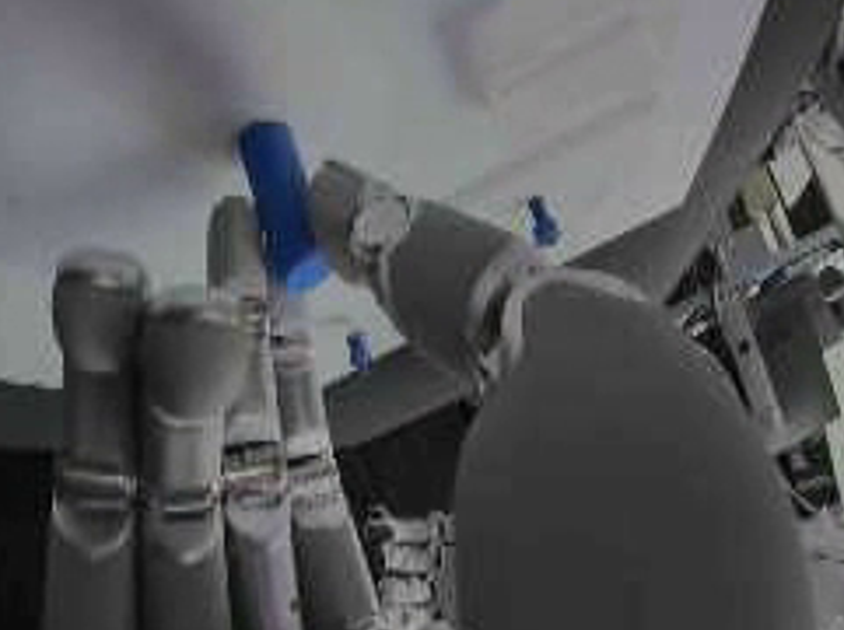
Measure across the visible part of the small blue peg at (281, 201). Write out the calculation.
Physical size ≈ 4.5 cm
Edges: (262, 119), (302, 293)
Size in pixels = √((302 - 262)² + (293 - 119)²) = 179 px
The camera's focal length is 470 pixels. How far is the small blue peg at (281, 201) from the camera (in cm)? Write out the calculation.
Distance = focal length · physical size / size in pixels = 470 · 4.5 / 179 = 11.8 cm
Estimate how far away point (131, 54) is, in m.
0.096
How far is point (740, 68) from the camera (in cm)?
18.2
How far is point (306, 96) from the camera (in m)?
0.135
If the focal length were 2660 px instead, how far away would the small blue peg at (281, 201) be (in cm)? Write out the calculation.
Distance = focal length · physical size / size in pixels = 2660 · 4.5 / 179 = 66.9 cm
